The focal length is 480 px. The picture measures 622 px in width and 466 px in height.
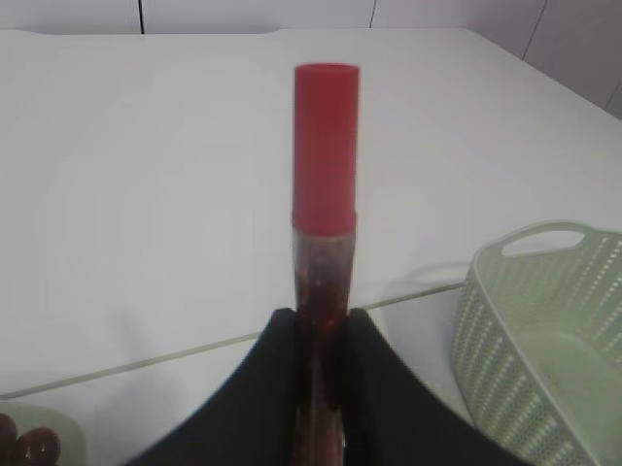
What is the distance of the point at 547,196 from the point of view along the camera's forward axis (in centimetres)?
52.1

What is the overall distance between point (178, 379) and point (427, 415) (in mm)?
264

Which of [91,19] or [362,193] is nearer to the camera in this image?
[362,193]

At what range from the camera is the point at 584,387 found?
33.8 centimetres

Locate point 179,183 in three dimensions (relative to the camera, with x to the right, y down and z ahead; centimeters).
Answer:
(-12.7, -3.2, 46.0)

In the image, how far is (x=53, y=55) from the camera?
63.1 centimetres

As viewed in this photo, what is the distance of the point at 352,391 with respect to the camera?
0.10m

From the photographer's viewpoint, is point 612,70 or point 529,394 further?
point 612,70

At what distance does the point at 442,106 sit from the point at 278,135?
0.25 m

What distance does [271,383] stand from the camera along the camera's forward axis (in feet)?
0.27

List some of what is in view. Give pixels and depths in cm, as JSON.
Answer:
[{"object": "colored glue", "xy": [326, 146], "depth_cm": 8.9}, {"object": "pale green basket", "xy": [544, 330], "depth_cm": 36.9}]

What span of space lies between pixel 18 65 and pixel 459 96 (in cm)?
58.5

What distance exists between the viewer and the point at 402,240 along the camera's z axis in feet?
1.44

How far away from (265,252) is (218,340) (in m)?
0.09

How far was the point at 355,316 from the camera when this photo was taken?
11.2cm

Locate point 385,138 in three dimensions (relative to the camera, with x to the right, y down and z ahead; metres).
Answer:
(0.089, -0.096, 0.577)

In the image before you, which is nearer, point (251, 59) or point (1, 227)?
point (1, 227)

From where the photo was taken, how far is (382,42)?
2.695 feet
